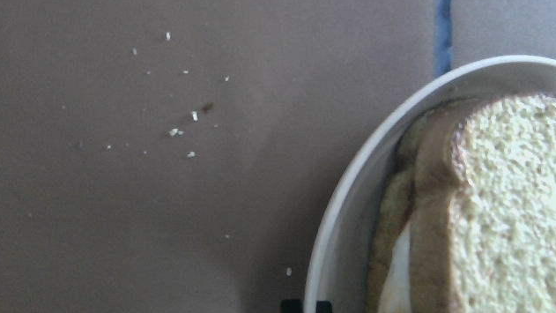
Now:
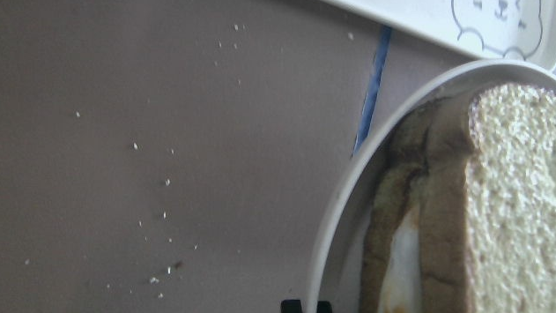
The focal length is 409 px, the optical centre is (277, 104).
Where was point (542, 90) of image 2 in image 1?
moved
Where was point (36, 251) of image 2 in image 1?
out of view
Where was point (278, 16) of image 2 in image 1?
out of view
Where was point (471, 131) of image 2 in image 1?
moved
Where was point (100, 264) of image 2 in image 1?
[93, 122]
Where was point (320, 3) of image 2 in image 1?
out of view
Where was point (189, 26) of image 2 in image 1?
out of view
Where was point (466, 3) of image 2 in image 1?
out of view
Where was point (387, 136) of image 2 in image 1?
moved
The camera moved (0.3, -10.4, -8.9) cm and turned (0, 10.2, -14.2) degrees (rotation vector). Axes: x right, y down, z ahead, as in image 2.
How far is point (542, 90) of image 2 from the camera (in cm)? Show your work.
Match in image 1: it moved, so can't triangulate
Depth ≈ 15.9 cm
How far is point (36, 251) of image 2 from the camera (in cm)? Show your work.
Match in image 1: out of view, so can't triangulate
Depth ≈ 21.7 cm
